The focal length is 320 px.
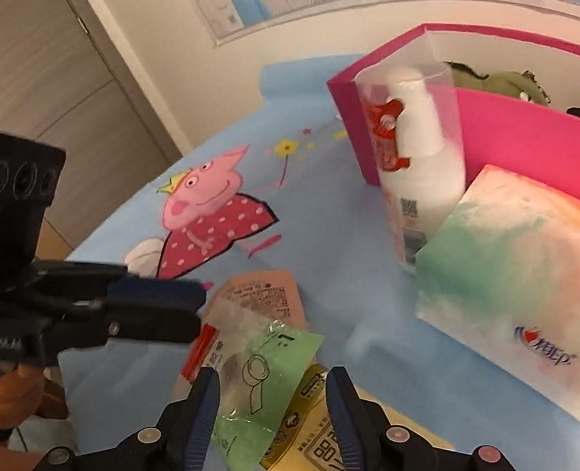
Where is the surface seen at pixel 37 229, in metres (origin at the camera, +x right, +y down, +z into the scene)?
(-0.148, -0.011, 0.144)

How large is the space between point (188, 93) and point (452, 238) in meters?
1.121

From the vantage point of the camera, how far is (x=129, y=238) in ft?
1.140

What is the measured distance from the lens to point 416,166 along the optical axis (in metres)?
0.130

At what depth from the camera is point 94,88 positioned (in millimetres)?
1069

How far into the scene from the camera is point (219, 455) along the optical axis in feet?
0.478

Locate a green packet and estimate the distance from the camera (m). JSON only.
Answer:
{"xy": [267, 385], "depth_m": 0.130}

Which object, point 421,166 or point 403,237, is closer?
point 421,166

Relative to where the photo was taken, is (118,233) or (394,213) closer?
(394,213)

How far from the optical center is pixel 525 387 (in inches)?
4.45

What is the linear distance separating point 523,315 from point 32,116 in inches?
59.98

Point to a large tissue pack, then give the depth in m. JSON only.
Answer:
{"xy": [543, 303], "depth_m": 0.085}

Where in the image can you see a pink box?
(553, 144)

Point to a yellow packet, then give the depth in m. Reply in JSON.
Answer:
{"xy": [323, 467], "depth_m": 0.098}

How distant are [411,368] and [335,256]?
0.327 ft

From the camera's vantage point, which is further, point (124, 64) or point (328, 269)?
point (124, 64)

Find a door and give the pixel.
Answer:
(16,62)

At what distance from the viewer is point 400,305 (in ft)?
0.588

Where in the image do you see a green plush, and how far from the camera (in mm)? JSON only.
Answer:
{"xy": [502, 83], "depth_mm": 199}

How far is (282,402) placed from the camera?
0.397ft

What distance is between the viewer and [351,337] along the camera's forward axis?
176 millimetres

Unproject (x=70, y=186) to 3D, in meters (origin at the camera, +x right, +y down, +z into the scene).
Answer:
(-0.937, -0.260, 1.132)

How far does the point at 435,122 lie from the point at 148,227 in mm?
322
